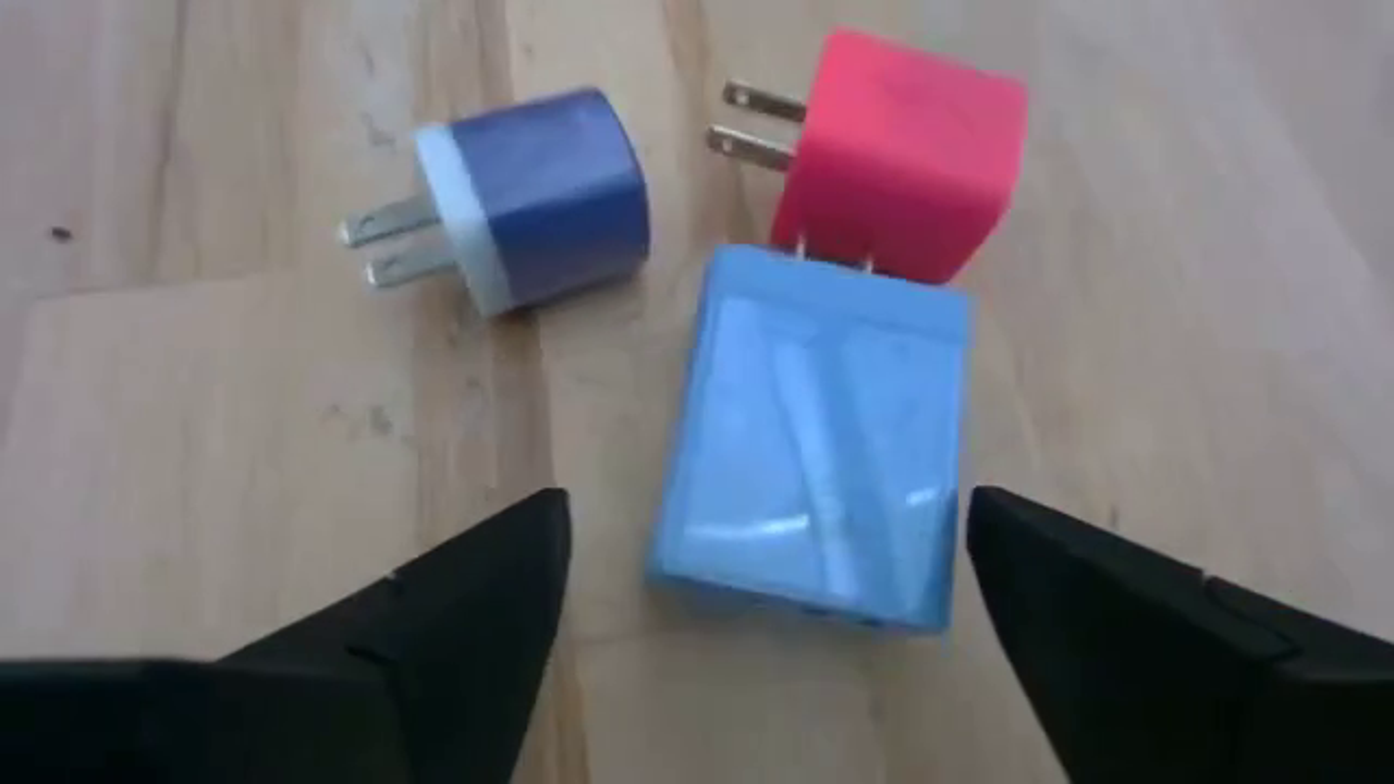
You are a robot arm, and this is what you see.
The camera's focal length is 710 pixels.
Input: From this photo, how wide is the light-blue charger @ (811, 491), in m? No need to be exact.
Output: 0.04 m
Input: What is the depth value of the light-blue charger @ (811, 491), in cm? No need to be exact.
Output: 10 cm
